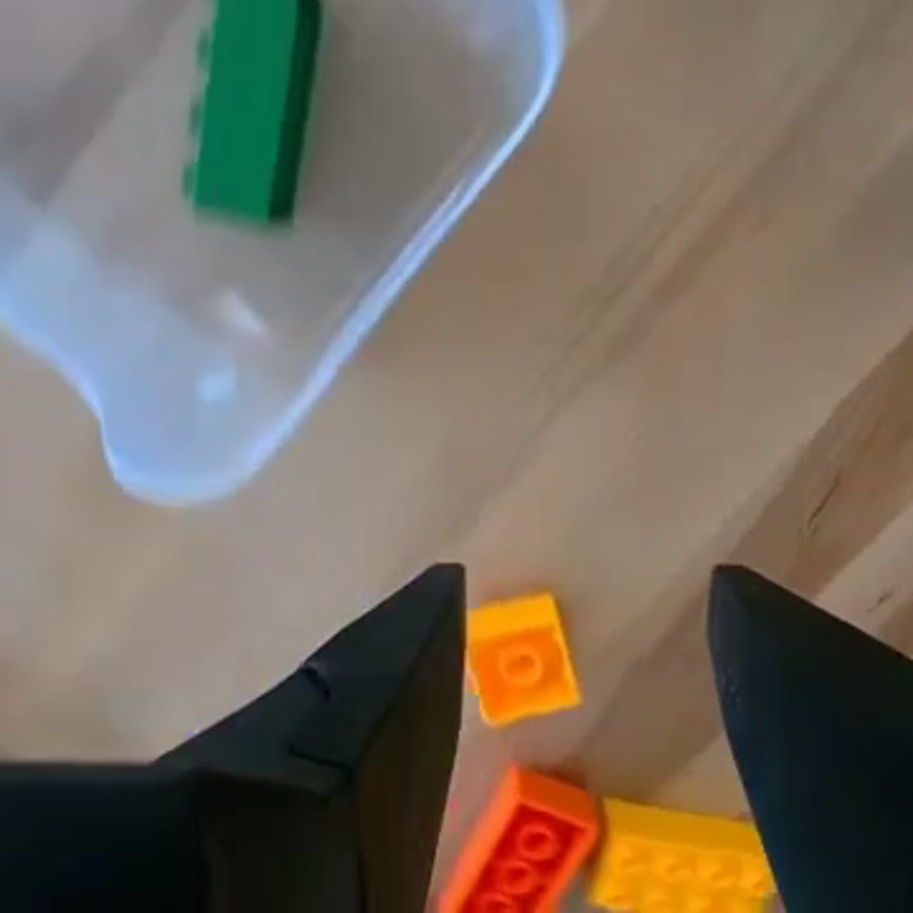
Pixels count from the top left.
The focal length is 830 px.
1. If the picture were gradually cropped from its left side, which of the red-orange block at (x=526, y=850) or the yellow block at (x=686, y=861) would survive longer? Answer in JSON.
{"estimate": "the yellow block"}
2. To slide the small orange block at (x=521, y=653) until it touches the yellow block at (x=686, y=861), which way, left or right, must the small orange block at (x=521, y=653) be pushed as seen in the image? Answer in JSON.
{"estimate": "right"}
